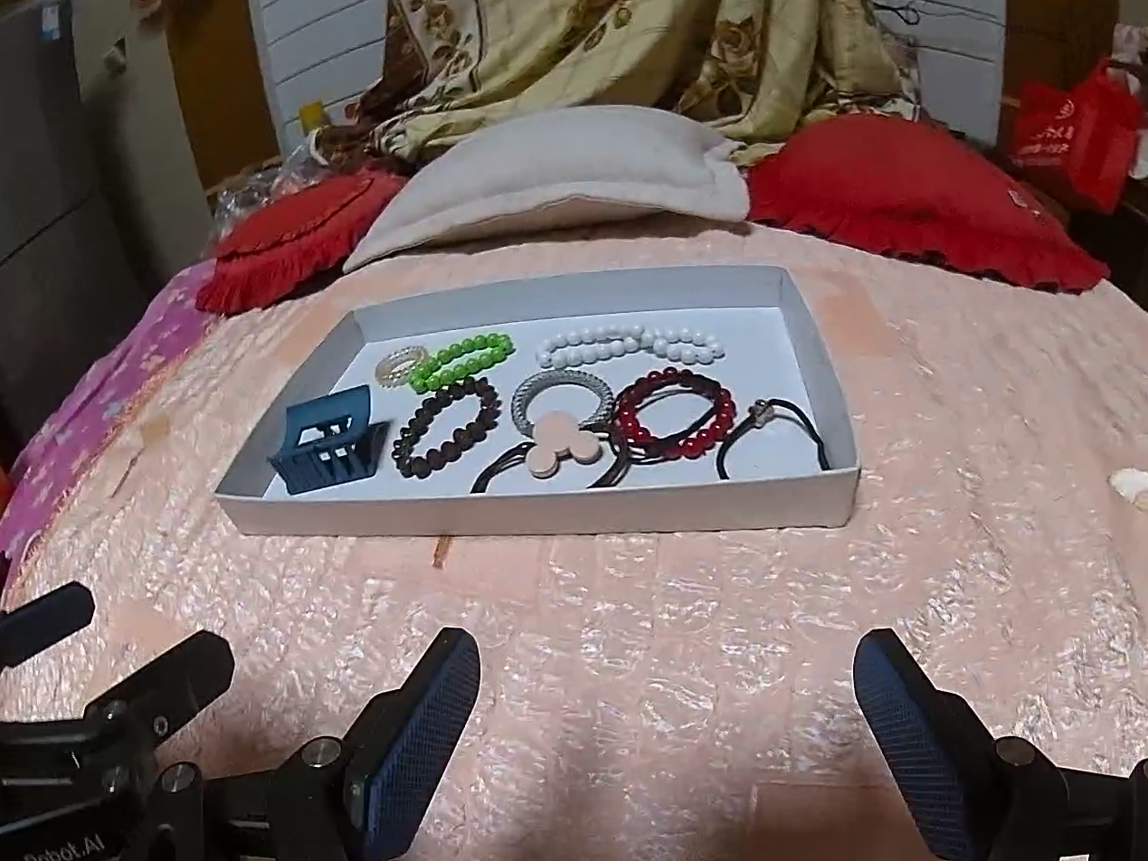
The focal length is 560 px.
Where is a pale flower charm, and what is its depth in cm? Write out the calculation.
Location: (559, 449)
Edge pixels: (529, 452), (588, 432)
Apparent span = √((588 - 529)² + (452 - 432)²) = 62 px
Real span ≈ 3.1 cm
Depth = focal length × real span / apparent span = 560 × 3.1 / 62 = 28.0 cm
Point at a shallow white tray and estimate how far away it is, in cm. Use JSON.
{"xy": [545, 513], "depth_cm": 23.2}
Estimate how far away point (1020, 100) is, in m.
0.84
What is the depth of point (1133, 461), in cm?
24.6
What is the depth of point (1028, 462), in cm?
25.3
